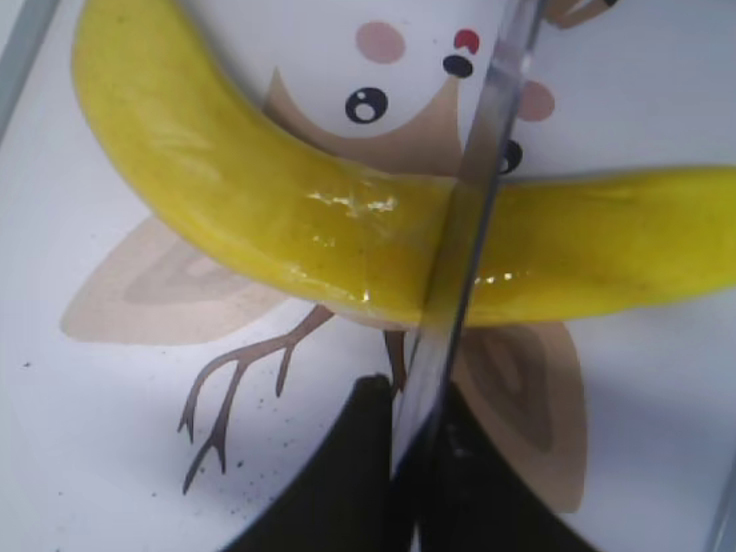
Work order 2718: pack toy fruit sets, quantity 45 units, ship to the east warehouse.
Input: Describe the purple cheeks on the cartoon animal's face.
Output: The cartoon animal's cheeks are pink, not purple.
Input: Give the depth of the surface at 66,288 relative to the camera. Roughly is fine. Say it as you would aloud.
Output: Fifteen centimetres
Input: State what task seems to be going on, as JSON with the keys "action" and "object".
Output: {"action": "gripping or picking up", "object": "yellow banana"}
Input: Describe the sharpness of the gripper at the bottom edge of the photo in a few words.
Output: Dark and out of focus
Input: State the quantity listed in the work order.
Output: The work order lists a quantity of 45 units.
